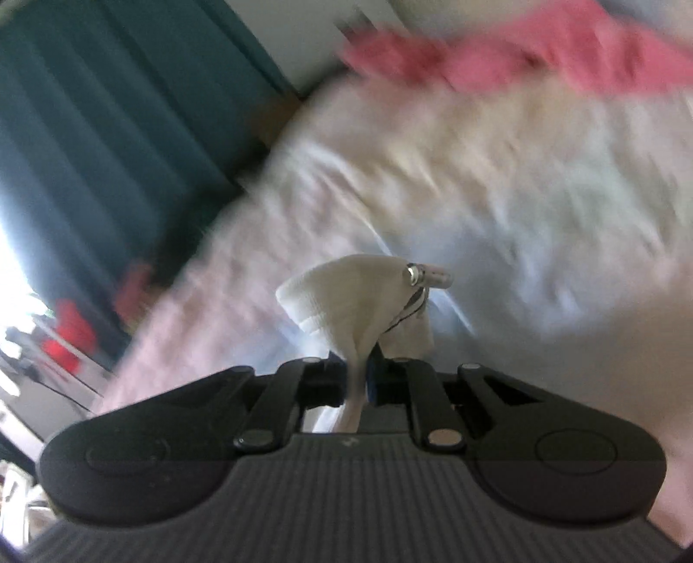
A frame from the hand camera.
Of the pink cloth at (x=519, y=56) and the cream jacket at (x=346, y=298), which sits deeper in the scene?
the pink cloth
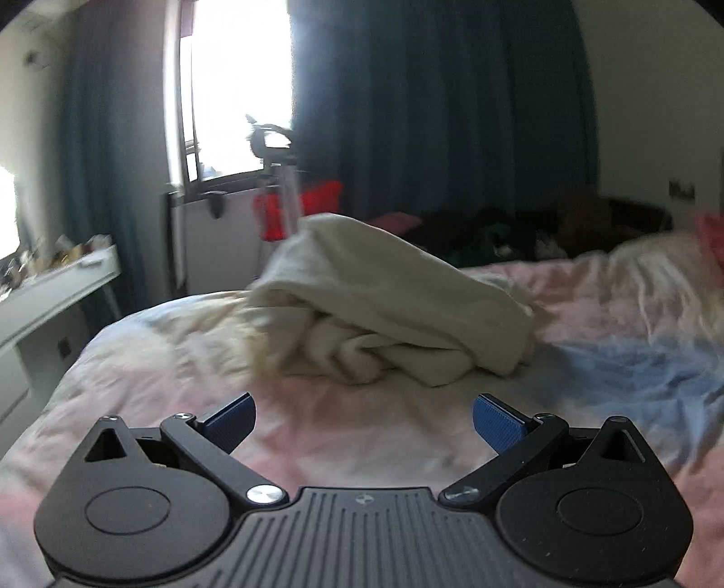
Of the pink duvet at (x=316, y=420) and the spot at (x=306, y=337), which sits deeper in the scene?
the spot at (x=306, y=337)
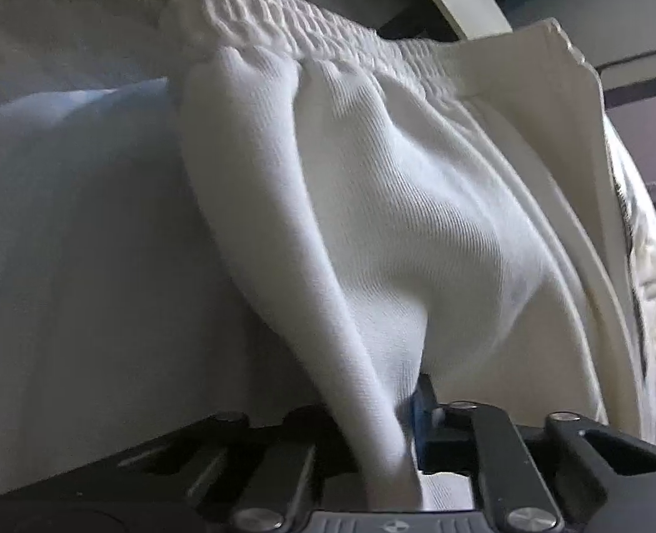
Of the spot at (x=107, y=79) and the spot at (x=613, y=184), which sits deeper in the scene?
the spot at (x=107, y=79)
